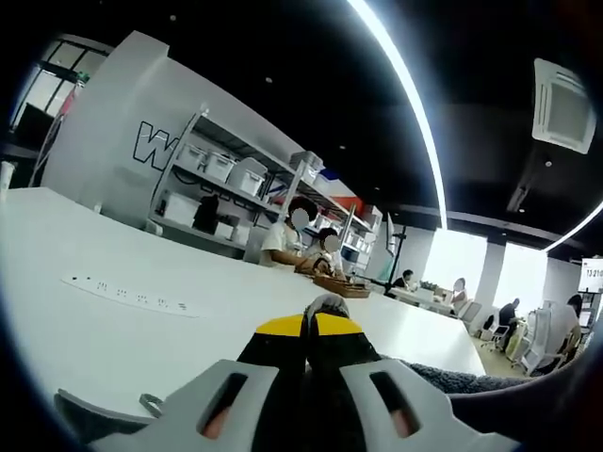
**Question:** Where along the depth axis is the point at x=419, y=205, counting from the camera?
[A] 10.3 ft [B] 20.3 ft [C] 14.5 ft
**Answer:** [C]

**Question:** Guess how far the point at x=236, y=189 is from the lens.
[A] 6.6 ft [B] 12.1 ft
**Answer:** [A]

**Question:** Kindly provide the distance between the point at x=419, y=205 and the point at x=236, y=189.
[A] 14.3 ft [B] 29.3 ft
**Answer:** [A]

**Question:** how far is it the point at x=222, y=163 to the point at x=435, y=165
[A] 8.9 ft [B] 6.1 ft [C] 18.9 ft [D] 12.9 ft
**Answer:** [A]

**Question:** Figure out whether the point at x=222, y=163 or the point at x=435, y=165 is nearer the camera.
[A] the point at x=222, y=163 [B] the point at x=435, y=165
**Answer:** [A]

**Question:** Which has the larger distance to the camera, the point at x=212, y=91 or the point at x=214, y=289?
[A] the point at x=214, y=289 [B] the point at x=212, y=91
**Answer:** [B]

**Question:** the depth at the point at x=405, y=202?
[A] 54.6 ft [B] 104.5 ft [C] 28.5 ft [D] 14.9 ft
**Answer:** [D]

**Question:** How far is it from the point at x=214, y=289 over to the point at x=212, y=91?
[A] 15.6 ft [B] 26.8 ft [C] 45.9 ft [D] 9.1 ft
**Answer:** [D]

